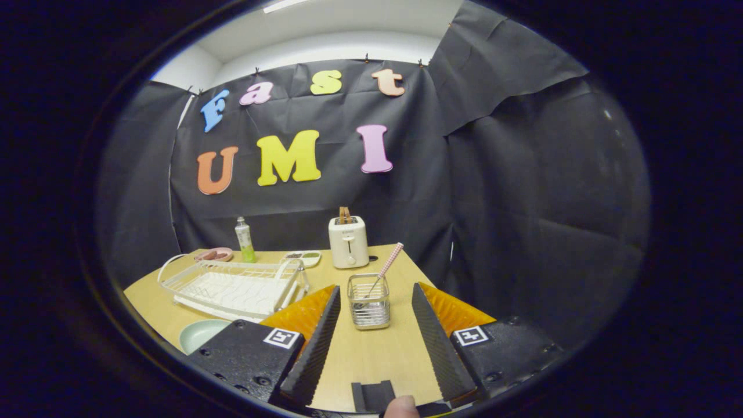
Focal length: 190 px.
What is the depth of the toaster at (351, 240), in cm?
65.4
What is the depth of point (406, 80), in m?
0.93
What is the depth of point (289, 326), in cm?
7.4
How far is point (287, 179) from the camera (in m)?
0.87
